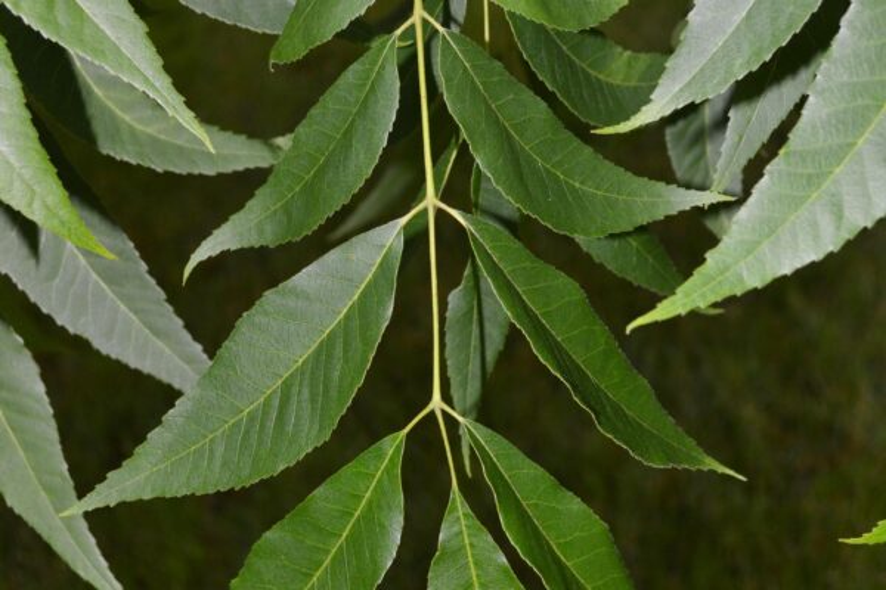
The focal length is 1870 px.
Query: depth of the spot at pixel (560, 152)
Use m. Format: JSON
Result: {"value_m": 0.506}
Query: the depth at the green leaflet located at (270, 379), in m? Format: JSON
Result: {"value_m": 0.486}
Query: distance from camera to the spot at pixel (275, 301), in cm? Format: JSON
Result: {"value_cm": 48.9}
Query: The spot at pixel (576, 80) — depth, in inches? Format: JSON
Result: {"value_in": 22.2}
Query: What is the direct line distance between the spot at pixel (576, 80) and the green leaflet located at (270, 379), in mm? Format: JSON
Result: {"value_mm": 145}
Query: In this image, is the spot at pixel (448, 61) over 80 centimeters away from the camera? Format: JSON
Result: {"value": false}
